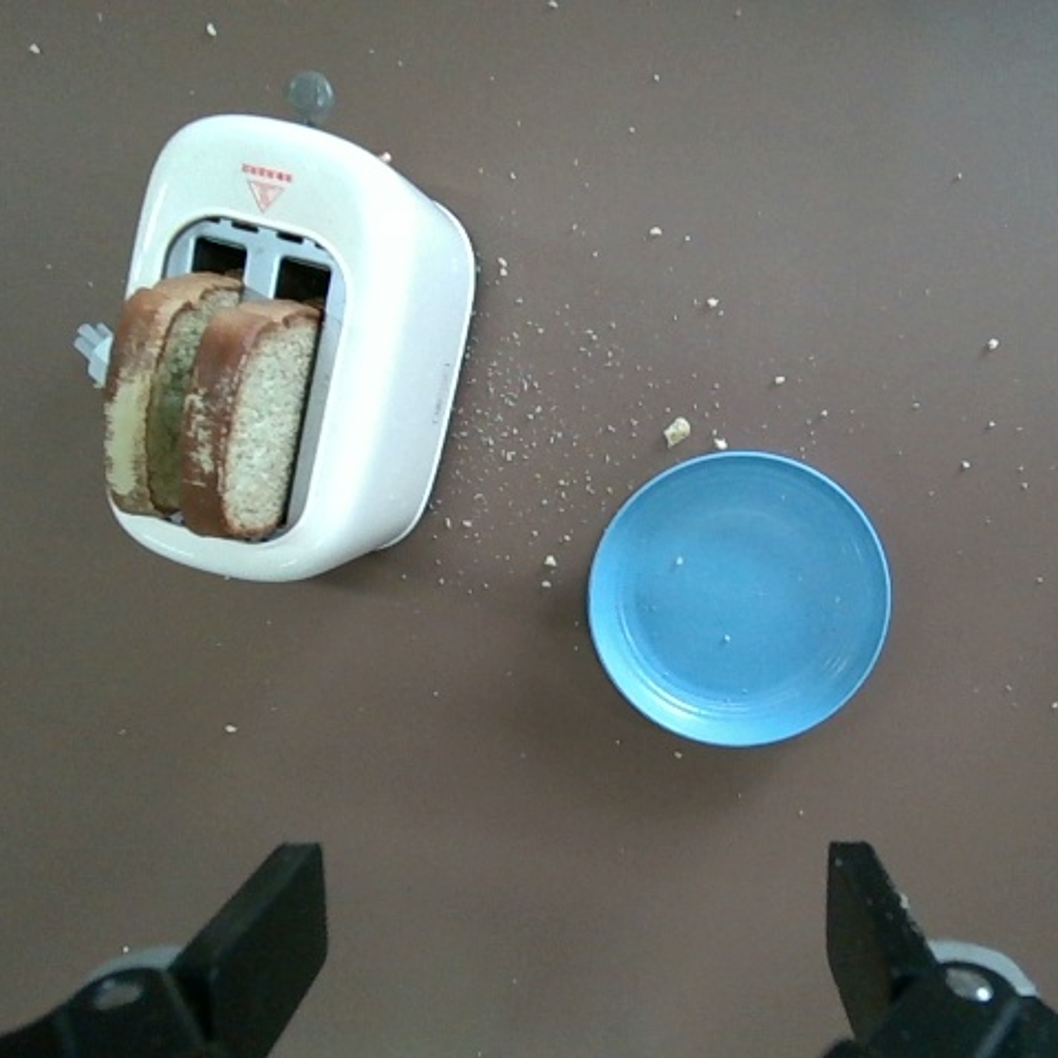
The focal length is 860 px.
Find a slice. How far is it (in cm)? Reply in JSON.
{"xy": [245, 397], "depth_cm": 34.7}
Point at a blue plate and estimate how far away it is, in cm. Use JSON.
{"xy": [741, 578], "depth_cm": 57.3}
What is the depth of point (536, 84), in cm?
53.2
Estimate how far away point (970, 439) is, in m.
0.561
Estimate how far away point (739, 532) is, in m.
0.567
